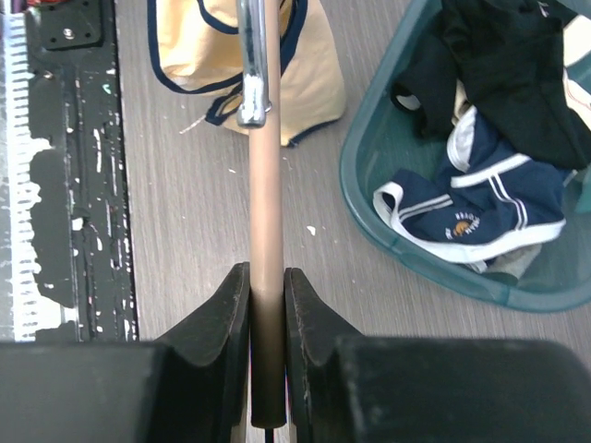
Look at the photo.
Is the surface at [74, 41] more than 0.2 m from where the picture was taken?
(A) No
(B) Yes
B
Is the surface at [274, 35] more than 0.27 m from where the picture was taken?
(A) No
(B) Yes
A
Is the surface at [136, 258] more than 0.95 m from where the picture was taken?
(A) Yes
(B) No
B
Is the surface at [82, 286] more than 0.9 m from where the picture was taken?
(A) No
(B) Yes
A
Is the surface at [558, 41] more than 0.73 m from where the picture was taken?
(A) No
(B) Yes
A
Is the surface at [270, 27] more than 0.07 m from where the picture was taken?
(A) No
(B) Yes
B
